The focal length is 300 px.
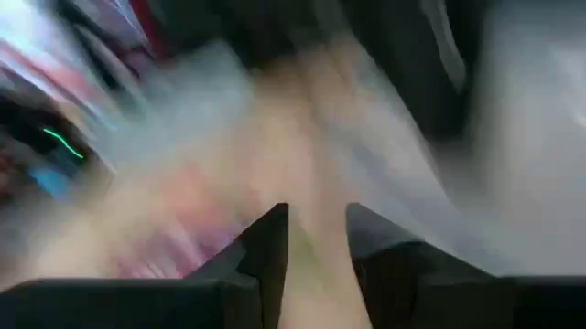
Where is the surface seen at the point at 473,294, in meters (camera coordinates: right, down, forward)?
(0.027, 0.019, 0.043)

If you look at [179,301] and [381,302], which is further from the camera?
[381,302]

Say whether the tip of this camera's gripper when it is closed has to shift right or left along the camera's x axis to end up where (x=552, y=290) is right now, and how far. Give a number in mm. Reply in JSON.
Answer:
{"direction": "right", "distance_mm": 20}

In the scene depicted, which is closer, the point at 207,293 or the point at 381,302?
the point at 207,293

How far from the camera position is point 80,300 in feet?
0.113

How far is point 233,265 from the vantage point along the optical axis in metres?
0.062

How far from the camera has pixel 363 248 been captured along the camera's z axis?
88 millimetres

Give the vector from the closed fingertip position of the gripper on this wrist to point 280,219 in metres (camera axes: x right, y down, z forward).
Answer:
(-0.014, -0.002, -0.016)

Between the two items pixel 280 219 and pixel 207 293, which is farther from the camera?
pixel 280 219

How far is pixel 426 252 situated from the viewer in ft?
0.221

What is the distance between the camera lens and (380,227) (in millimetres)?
84

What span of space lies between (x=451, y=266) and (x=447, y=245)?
0.169 meters

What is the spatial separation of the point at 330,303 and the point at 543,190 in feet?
0.575

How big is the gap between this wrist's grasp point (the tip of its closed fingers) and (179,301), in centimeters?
7.8

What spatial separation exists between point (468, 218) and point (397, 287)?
190 millimetres

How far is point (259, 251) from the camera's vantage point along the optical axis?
6.8cm

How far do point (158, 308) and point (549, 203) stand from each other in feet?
0.858

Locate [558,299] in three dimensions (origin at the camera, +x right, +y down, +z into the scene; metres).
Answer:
(0.032, 0.016, 0.035)

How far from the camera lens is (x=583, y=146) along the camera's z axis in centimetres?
23.1

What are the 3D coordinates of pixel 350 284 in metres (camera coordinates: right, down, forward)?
(0.040, 0.081, 0.201)

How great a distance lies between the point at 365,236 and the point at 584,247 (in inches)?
7.19

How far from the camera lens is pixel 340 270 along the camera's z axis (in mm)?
214

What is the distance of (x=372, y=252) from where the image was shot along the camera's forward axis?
0.262 ft
